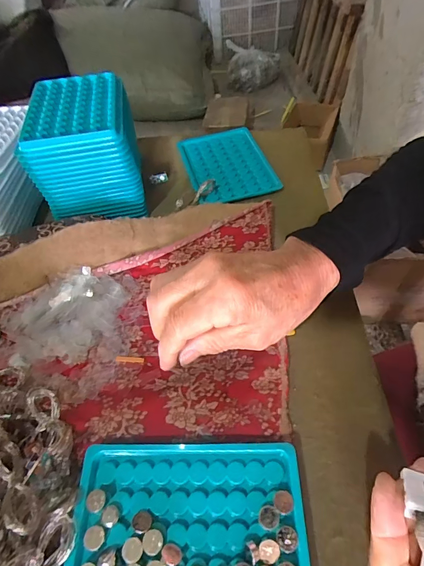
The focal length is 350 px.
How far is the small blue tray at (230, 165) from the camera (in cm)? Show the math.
Endpoints: (187, 175), (266, 158)
True span ≈ 9.8 cm
Span in the image = sqrt((266 - 187)^2 + (175 - 158)^2) = 81 px
Depth = focal length * true span / span in the image = 350 * 9.8 / 81 = 42.3 cm
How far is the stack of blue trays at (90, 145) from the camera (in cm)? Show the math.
Endpoints: (81, 76), (81, 215)
True span ≈ 14.6 cm
Span in the image = 215 - 76 = 139 px
Depth = focal length * true span / span in the image = 350 * 14.6 / 139 = 36.8 cm
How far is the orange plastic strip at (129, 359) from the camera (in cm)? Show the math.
Endpoints: (115, 359), (144, 360)
True span ≈ 2.3 cm
Span in the image = sqrt((144 - 115)^2 + (360 - 359)^2) = 29 px
Depth = focal length * true span / span in the image = 350 * 2.3 / 29 = 27.8 cm
